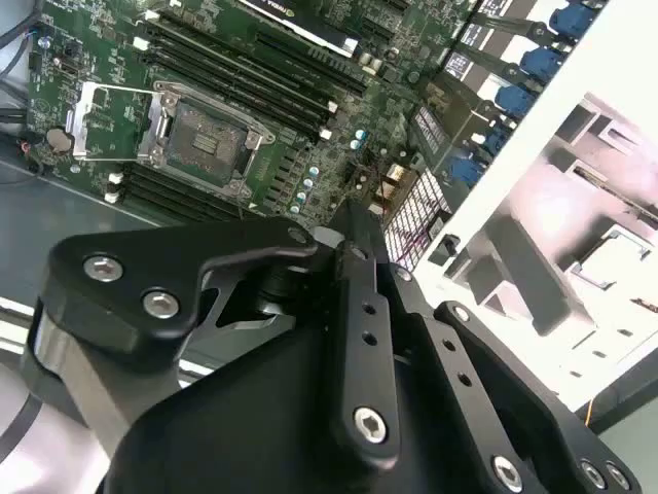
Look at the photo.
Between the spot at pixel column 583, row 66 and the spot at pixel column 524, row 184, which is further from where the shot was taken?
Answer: the spot at pixel column 524, row 184
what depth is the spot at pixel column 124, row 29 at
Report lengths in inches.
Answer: 11.8 inches
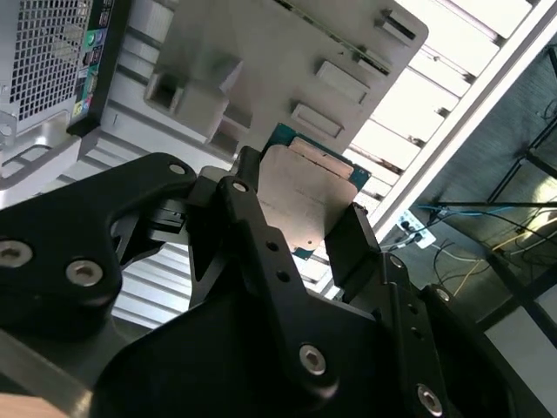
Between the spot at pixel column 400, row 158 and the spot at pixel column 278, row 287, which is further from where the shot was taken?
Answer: the spot at pixel column 400, row 158
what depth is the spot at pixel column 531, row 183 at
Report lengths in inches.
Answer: 50.9 inches
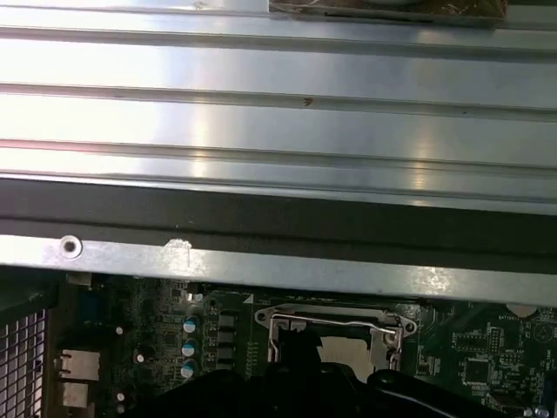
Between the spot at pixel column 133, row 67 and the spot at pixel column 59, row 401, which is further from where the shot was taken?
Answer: the spot at pixel column 133, row 67
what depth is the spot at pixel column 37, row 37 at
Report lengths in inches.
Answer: 9.4 inches
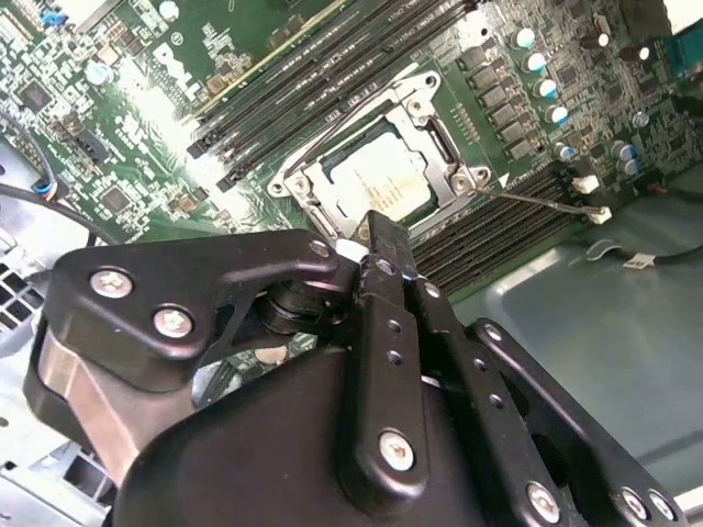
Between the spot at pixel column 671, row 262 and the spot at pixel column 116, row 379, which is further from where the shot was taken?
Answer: the spot at pixel column 671, row 262
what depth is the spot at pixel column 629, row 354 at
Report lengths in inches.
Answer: 7.1 inches
